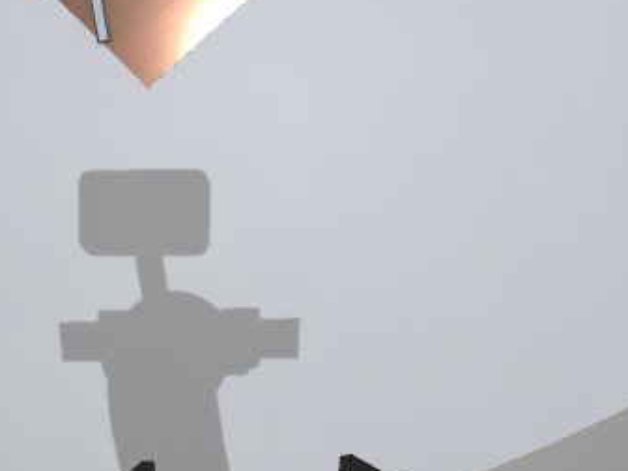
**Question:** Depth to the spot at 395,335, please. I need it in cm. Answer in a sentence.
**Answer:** The range from the camera to the spot at 395,335 is 38 cm.

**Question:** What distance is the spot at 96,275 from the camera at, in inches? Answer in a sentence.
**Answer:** Measured from the camera, the spot at 96,275 is 13 in away.

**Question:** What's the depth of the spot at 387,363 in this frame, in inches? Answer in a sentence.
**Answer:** The z-distance from the camera to the spot at 387,363 is 15 in.

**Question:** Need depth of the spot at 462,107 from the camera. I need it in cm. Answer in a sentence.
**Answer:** The spot at 462,107 appears at a camera distance of 35 cm.

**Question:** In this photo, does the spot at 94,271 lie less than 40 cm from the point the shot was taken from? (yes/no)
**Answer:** yes

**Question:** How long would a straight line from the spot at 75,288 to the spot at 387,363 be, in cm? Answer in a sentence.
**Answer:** The actual distance between the spot at 75,288 and the spot at 387,363 is close to 20 cm.

